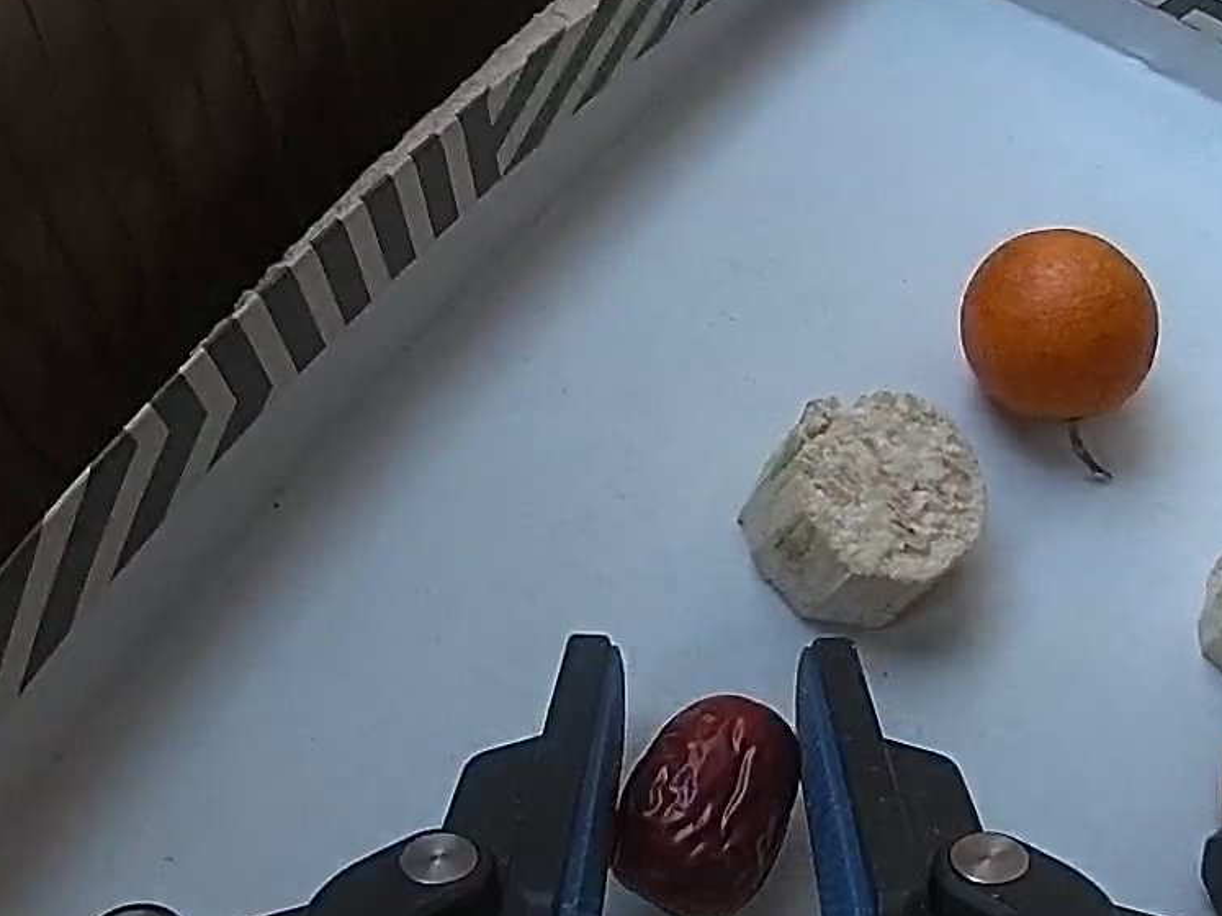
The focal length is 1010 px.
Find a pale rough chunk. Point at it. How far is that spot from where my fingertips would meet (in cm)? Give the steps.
Where the fingertips would meet: pixel (700, 695), depth ~ 13.1 cm
Pale rough chunk: pixel (866, 504), depth ~ 13.5 cm
Ahead = object depth - fingertip depth = 13.5 - 13.1 = 0.4 cm
Right of the fingertips ~ 2.2 cm
Down from the fingertips ~ -2.5 cm
Distance = sqrt(ahead**2 + right**2 + down**2) = sqrt(0.4**2 + 2.2**2 + (-2.5)**2) = 3.4 cm
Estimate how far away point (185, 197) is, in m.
0.286
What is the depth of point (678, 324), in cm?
17.6
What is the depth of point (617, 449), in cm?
16.2
